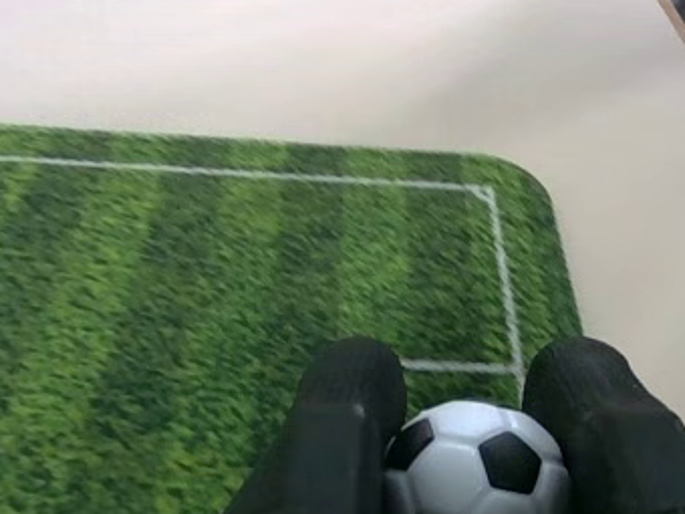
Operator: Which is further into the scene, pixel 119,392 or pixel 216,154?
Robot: pixel 216,154
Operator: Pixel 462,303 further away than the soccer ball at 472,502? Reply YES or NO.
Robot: YES
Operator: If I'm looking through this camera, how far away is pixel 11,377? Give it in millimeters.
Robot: 134
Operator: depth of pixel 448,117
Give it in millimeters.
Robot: 194
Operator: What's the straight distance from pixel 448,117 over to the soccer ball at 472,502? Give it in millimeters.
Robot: 133
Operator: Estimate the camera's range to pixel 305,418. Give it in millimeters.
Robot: 76
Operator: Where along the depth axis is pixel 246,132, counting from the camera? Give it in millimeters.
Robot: 189
